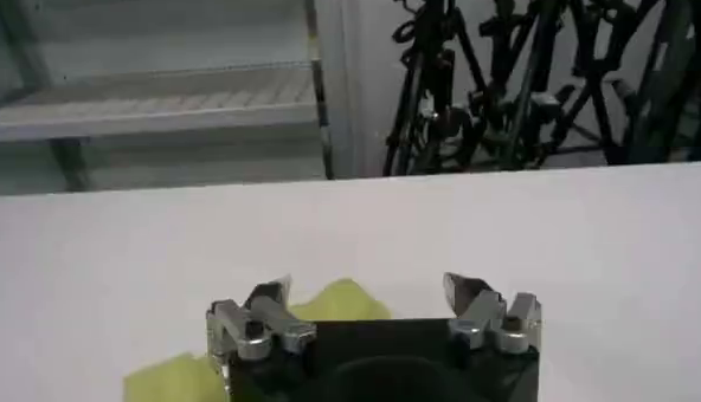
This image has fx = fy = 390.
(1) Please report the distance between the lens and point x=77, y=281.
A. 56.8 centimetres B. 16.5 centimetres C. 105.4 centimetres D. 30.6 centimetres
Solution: D
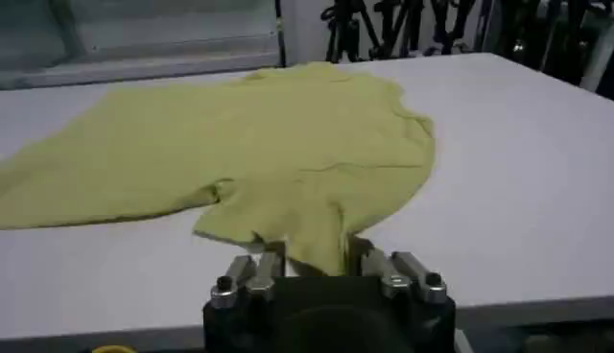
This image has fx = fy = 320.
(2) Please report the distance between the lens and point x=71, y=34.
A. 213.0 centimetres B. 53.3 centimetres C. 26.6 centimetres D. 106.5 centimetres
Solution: D
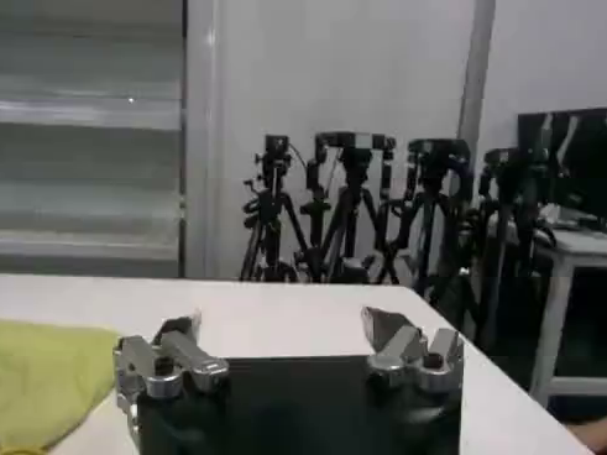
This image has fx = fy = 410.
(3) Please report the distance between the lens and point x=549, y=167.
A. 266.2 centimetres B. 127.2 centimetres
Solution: B
